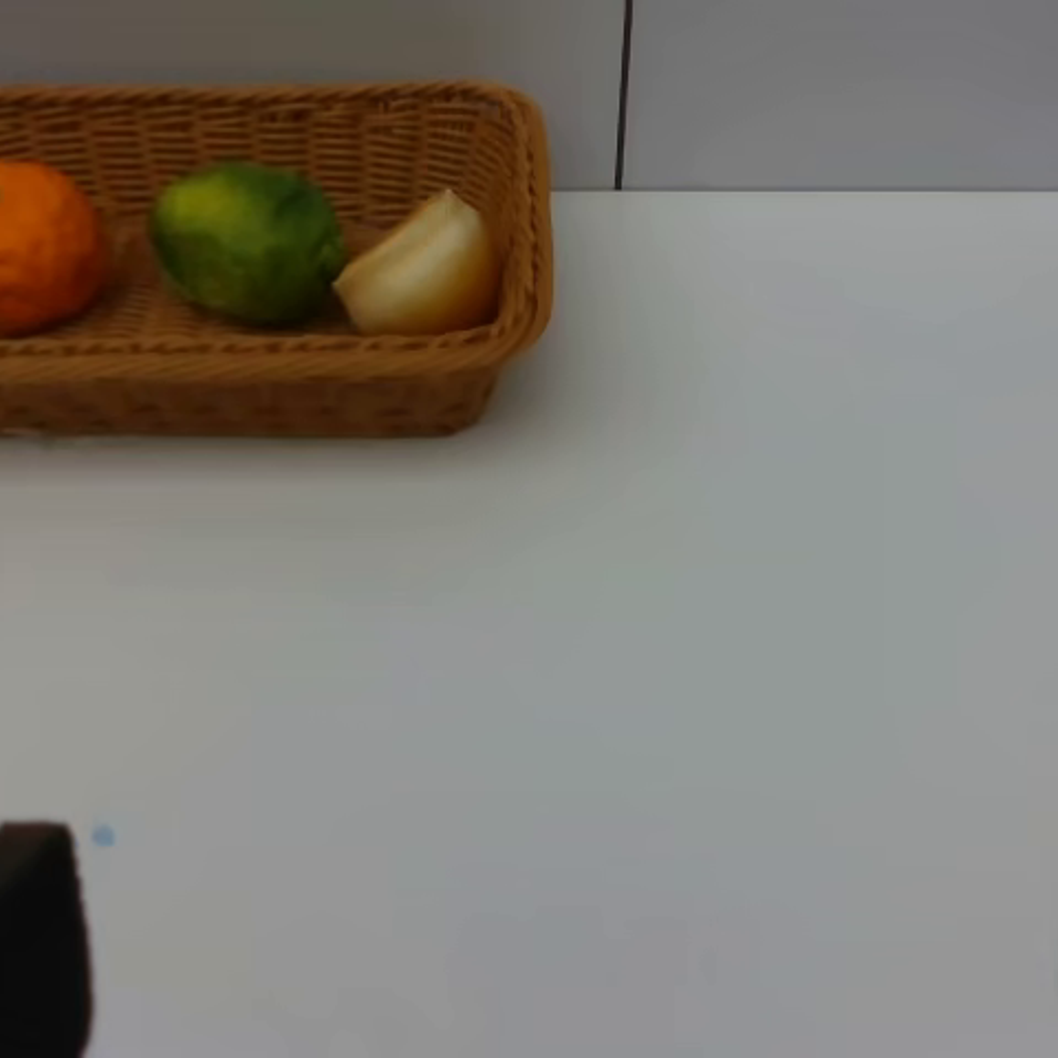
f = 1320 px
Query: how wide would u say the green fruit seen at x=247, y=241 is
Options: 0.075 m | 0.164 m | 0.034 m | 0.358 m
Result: 0.075 m
